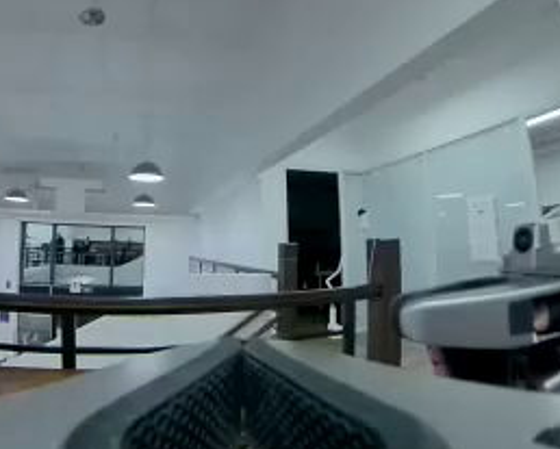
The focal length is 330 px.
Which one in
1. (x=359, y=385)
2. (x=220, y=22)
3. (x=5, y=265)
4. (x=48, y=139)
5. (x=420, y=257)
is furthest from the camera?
(x=5, y=265)

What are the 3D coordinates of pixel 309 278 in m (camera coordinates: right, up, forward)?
(0.424, -0.778, 4.722)

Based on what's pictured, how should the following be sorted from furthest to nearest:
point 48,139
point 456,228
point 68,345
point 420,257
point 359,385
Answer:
1. point 48,139
2. point 420,257
3. point 456,228
4. point 68,345
5. point 359,385

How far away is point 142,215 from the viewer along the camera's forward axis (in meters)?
7.116

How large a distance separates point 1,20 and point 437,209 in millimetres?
5393

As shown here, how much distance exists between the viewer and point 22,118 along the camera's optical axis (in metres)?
4.237

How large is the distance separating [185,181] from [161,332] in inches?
168.20

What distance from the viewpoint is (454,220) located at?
356.2 cm

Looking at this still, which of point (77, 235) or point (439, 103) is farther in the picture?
point (77, 235)

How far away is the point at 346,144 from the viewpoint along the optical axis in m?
4.869

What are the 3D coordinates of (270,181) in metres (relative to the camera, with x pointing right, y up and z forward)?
(-0.123, 0.576, 4.328)

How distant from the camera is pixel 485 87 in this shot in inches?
118.83

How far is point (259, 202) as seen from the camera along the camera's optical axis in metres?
4.355

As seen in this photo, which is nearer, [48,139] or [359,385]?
[359,385]

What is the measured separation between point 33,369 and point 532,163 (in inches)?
151.72

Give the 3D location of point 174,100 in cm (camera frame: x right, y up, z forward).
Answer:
(-152.8, 181.9, 440.3)

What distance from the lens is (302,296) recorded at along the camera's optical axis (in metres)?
1.663

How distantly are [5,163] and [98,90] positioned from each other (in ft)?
12.099

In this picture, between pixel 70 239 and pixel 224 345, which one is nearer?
pixel 224 345

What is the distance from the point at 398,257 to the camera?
191.2cm

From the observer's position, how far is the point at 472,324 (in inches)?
6.59

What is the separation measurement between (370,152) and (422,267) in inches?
72.33

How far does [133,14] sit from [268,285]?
3111 mm
